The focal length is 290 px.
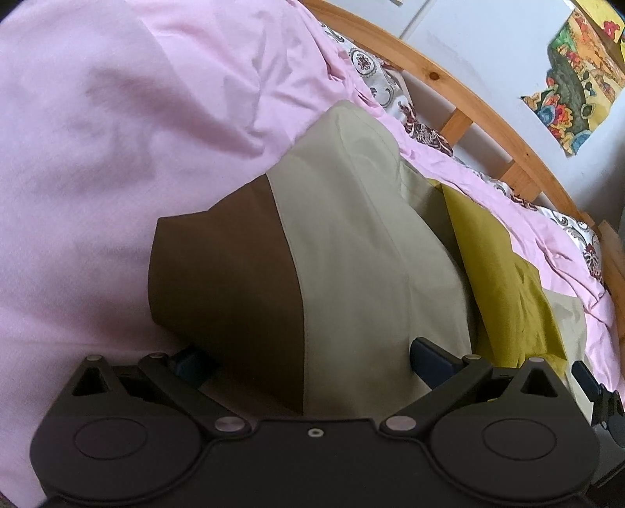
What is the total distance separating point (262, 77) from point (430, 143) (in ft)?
1.255

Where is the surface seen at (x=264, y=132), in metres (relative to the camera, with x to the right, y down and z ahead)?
(-0.043, -0.116, 0.222)

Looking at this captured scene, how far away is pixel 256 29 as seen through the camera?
0.181 m

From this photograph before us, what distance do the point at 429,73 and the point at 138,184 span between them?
1.824ft

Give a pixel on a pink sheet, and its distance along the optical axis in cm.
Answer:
[98,156], 10.1 cm

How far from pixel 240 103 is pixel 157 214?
0.383ft

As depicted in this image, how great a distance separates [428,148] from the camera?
450mm

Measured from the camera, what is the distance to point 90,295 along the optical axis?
0.287ft

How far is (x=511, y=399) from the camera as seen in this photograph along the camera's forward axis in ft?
0.199

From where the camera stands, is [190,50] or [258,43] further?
[258,43]

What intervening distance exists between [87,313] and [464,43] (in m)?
0.722

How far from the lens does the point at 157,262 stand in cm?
10.9

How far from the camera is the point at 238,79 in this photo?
0.564 ft

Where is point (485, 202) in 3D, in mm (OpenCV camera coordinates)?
(284, -115, 418)

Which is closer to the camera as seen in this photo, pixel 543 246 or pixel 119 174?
pixel 119 174

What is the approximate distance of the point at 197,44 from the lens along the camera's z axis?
13.0 cm

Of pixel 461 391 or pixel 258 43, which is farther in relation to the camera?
pixel 258 43

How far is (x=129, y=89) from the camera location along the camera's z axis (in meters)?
0.106
